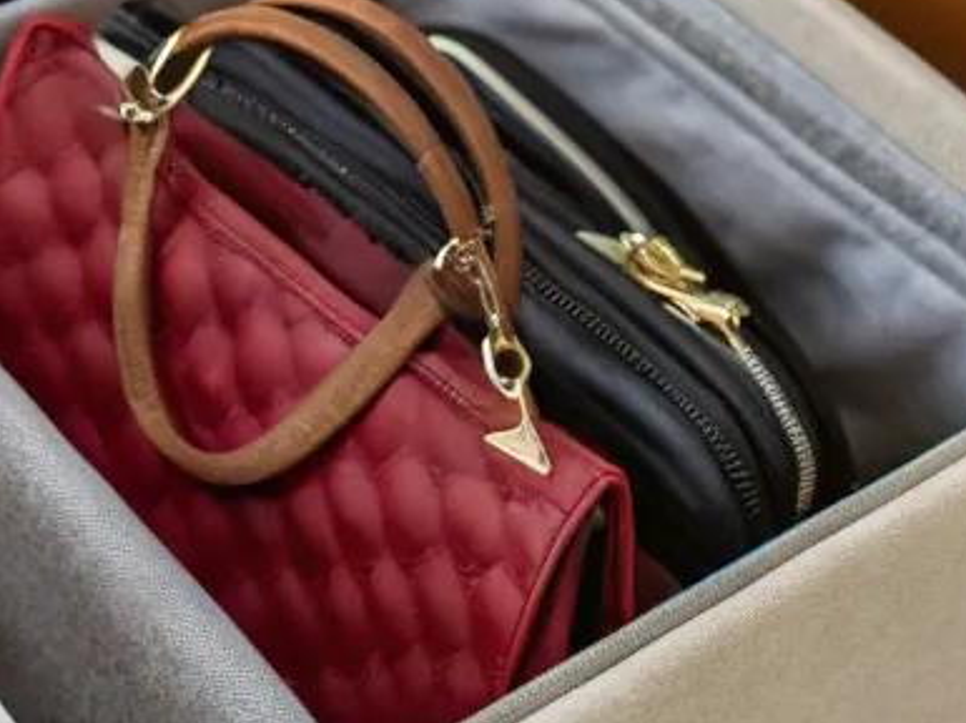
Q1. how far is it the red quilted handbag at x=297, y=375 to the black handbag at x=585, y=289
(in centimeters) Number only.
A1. 6.8

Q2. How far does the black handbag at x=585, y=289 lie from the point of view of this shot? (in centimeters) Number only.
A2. 106.8

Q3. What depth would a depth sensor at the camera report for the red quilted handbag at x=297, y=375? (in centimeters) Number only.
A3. 107.5

